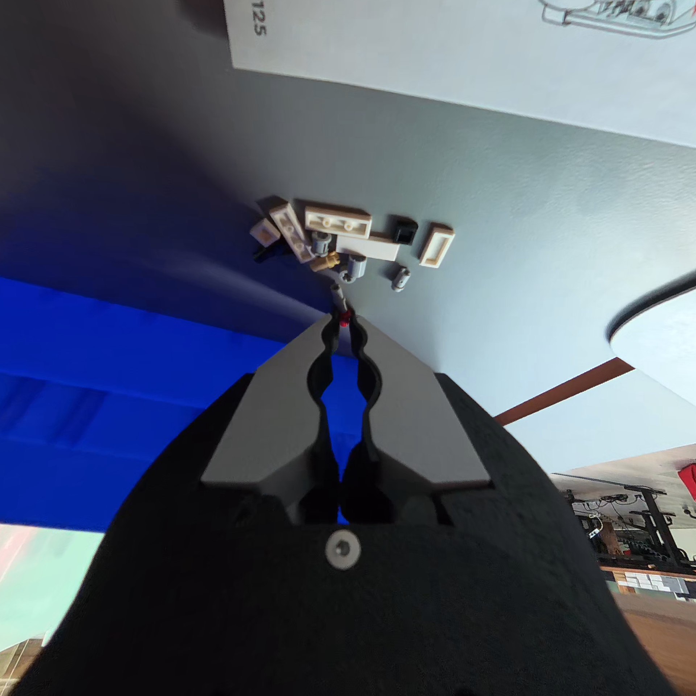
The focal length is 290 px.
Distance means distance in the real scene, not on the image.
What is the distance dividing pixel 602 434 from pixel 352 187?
0.986ft

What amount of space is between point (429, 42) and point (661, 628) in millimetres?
177

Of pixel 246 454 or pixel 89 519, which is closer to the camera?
pixel 246 454

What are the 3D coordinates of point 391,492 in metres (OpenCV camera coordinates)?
(0.011, 0.035, 0.072)

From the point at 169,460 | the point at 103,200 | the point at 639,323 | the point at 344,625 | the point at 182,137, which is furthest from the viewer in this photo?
the point at 639,323

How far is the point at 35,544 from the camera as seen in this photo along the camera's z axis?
8.617 feet

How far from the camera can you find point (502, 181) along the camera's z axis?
0.305 ft

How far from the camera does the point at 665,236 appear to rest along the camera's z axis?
10.3 cm

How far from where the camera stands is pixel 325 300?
146 millimetres

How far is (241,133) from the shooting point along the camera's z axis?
88mm

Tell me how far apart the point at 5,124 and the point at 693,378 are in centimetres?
32.3

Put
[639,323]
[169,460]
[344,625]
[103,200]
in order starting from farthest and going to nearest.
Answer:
[639,323]
[103,200]
[169,460]
[344,625]

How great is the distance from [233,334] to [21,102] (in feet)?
0.358

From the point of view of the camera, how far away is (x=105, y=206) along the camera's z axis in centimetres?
11.2

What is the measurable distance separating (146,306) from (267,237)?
9.4 centimetres

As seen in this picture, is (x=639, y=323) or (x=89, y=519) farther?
(x=639, y=323)

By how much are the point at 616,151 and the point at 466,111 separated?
4.6 centimetres

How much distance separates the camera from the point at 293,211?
106mm

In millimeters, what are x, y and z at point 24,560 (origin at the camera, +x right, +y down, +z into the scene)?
(-2782, 1826, 2515)

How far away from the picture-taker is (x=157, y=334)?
0.153m

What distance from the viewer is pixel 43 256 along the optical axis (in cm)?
13.5

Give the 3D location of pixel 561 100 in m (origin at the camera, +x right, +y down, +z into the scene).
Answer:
(0.055, -0.063, 0.075)

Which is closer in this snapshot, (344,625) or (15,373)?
(344,625)
